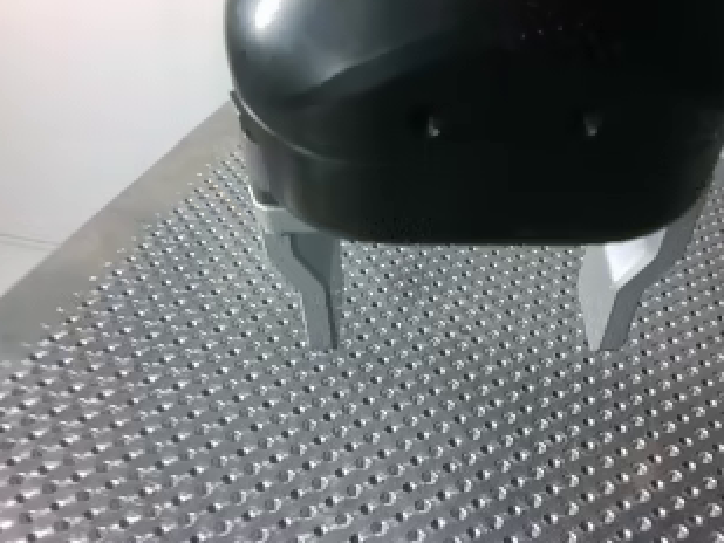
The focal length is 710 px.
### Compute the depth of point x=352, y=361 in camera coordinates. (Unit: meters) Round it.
0.49

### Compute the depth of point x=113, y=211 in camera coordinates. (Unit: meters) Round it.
0.64

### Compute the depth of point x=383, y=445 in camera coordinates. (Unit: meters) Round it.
0.43

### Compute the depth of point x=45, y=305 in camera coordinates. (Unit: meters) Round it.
0.53

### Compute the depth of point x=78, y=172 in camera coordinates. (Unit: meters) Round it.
1.62

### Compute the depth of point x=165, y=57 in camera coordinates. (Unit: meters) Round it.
1.41

